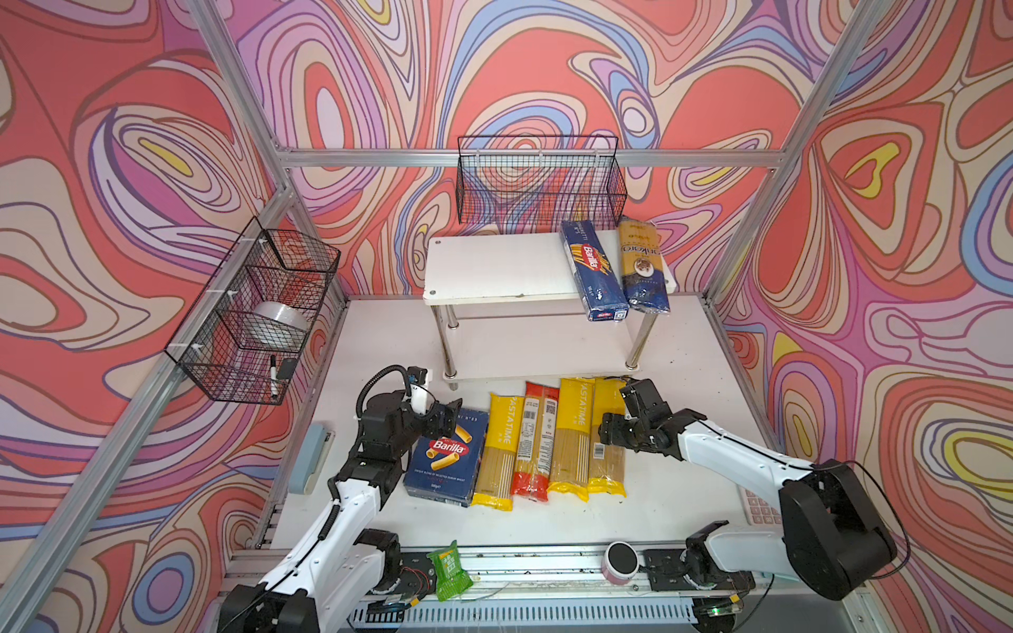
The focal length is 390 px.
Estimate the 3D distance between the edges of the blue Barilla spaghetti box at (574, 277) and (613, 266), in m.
0.08
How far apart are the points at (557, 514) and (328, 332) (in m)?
0.85
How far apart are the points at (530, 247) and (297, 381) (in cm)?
70.5
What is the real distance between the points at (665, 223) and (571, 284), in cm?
47.9
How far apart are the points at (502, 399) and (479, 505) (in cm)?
25.6
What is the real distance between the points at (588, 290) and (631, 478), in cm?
45.4
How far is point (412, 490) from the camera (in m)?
0.80
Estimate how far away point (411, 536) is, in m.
0.82
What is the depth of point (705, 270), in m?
1.23
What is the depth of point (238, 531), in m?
0.78
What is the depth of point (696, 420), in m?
0.64
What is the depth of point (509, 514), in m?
0.82
